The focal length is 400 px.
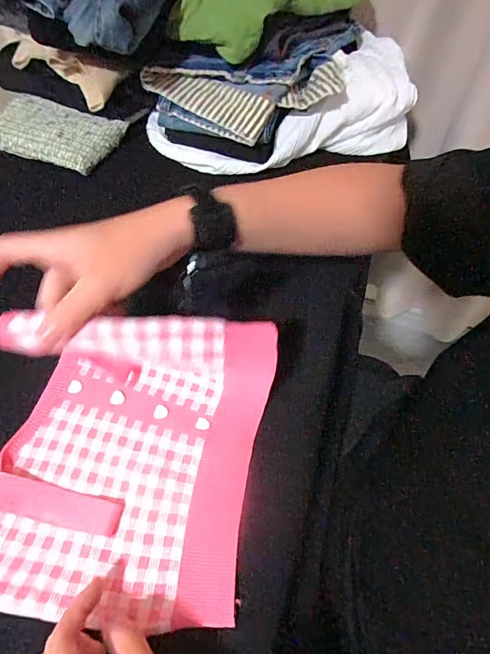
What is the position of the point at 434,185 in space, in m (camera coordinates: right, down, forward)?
(0.161, -0.122, 0.340)

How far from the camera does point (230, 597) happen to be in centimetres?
30.7

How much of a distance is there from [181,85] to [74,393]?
410mm

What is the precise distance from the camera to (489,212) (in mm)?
330

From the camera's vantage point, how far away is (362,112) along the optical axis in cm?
53.6

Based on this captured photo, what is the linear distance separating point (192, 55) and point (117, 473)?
48.8cm

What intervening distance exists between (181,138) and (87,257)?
34.2 centimetres

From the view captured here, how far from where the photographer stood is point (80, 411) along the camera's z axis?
37.5 centimetres

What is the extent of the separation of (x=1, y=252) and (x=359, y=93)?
504mm

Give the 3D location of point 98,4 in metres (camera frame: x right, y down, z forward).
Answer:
(-0.148, -0.324, 0.368)

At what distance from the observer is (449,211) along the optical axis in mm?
344

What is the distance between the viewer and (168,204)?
294 mm

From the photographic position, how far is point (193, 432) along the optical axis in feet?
1.20

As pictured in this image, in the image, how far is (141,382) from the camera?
0.39 m

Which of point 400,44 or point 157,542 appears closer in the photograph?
point 157,542

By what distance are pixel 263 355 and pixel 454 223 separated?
0.20 meters

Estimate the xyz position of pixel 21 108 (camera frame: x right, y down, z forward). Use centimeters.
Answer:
(-32.7, -31.8, 53.9)

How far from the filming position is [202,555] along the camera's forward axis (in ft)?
1.06

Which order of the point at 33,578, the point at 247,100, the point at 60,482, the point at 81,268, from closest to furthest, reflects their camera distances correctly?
the point at 81,268 → the point at 33,578 → the point at 60,482 → the point at 247,100

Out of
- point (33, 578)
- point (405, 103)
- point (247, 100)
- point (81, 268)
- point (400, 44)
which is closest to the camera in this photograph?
point (81, 268)

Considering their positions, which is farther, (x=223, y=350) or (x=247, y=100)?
(x=247, y=100)

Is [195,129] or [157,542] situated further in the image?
[195,129]

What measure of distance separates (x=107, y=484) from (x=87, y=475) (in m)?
0.02
